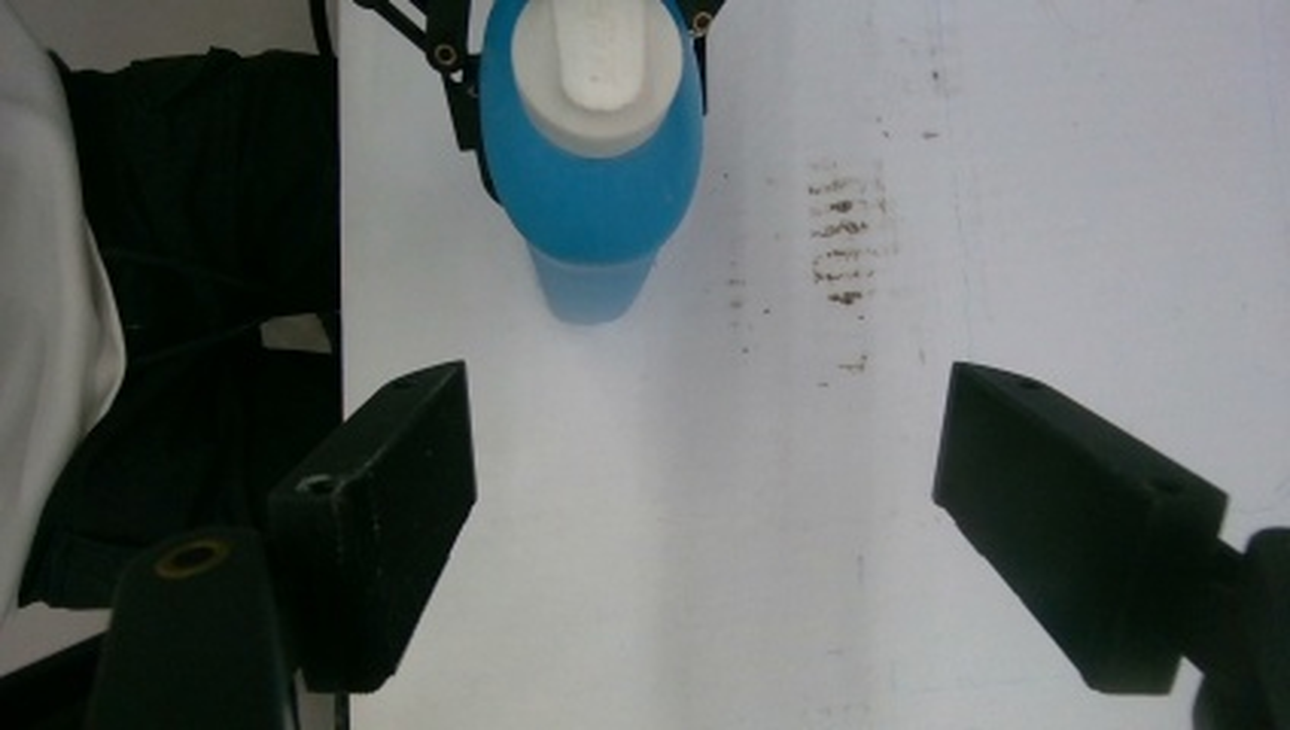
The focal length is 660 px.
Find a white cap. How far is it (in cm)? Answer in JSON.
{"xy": [597, 56], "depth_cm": 11.9}
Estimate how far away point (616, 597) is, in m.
0.305
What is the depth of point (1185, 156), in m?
0.339
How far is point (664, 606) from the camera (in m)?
0.306
